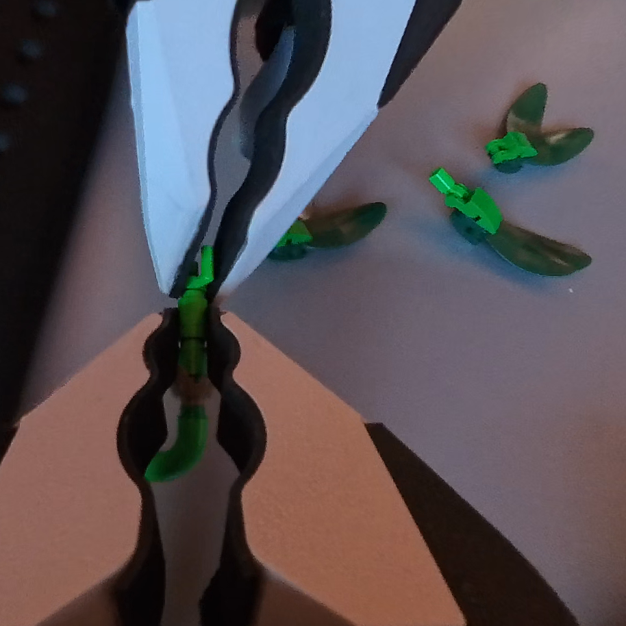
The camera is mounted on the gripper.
**Can you tell how far the spot at <405, 464> is from the camera?
(1) 91 mm
(2) 65 mm**
1

**is the spot at <499, 368> behind the spot at <74, 357> depth-wise
(1) Yes
(2) No**
1

**Is the spot at <153, 334> or is the spot at <46, 364> the farther one from the camera?
(1) the spot at <46, 364>
(2) the spot at <153, 334>**
1

**Find the distance between the spot at <286, 299> and the camera.
(1) 353 mm
(2) 1045 mm
(3) 205 mm
(4) 607 mm**
3

**depth of the spot at <2, 161>
(1) 174 mm
(2) 338 mm**
1

**What distance separates the spot at <46, 364> from the spot at <499, 368>?
(1) 68 mm
(2) 104 mm
(3) 160 mm**
3

